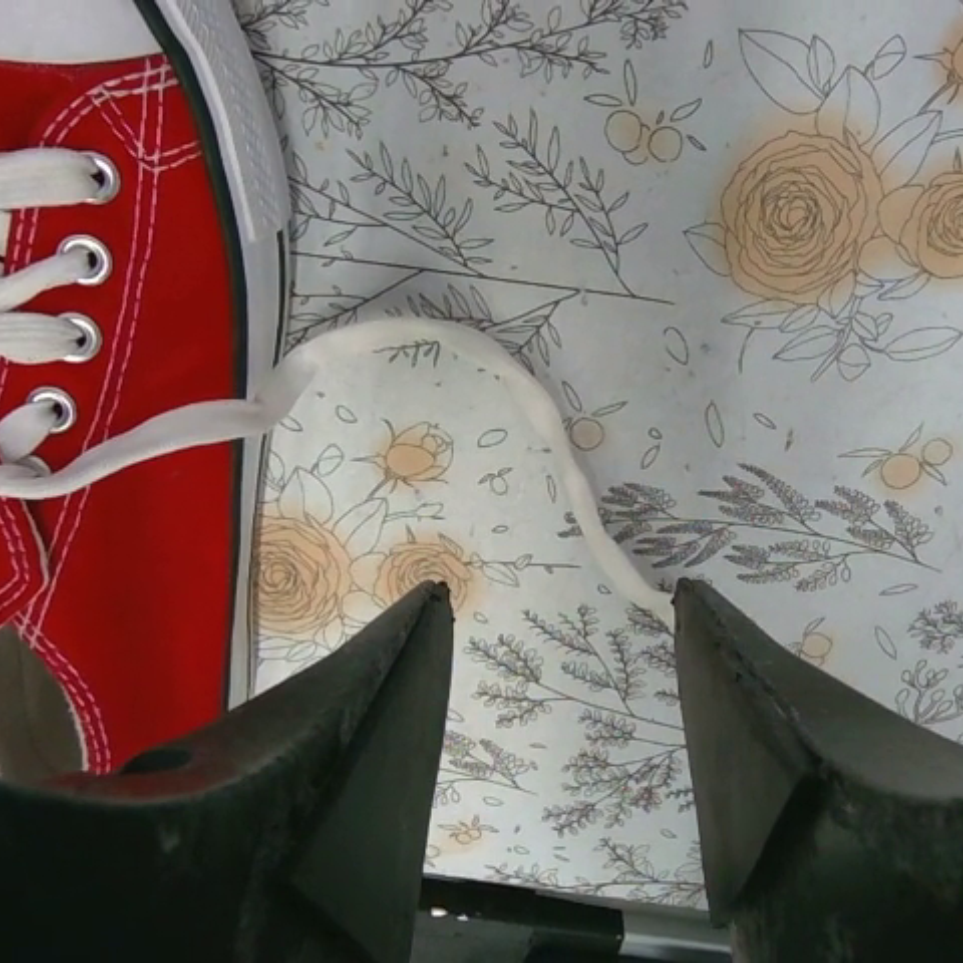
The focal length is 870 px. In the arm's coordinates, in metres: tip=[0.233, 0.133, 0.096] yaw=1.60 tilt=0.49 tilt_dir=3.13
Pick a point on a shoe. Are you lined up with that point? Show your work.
Shoe: pixel (41, 131)
Going straight down, the gripper lands at: (557, 434)
Error right in the image ≈ -0.098 m
Error up in the image ≈ 0.076 m
Image right, in the arm's axes = (cos(yaw), sin(yaw)) = (cos(1.60), sin(1.60)) = (-0.029, 1.000)
Image up, in the arm's axes = (-sin(yaw), cos(yaw)) = (-1.000, -0.029)
Move = error right × image right + error up × image up = -0.098 × (-0.029, 1.000) + 0.076 × (-1.000, -0.029) = (-0.073, -0.100) m
Goal = tip + move = (0.233, 0.133) + (-0.073, -0.100) = (0.160, 0.033) m
Length of the move = √((-0.073)² + (-0.100)²) = 0.124 m
Lined up (within 0.02 m)? 0.124 ≥ 0.02, so no
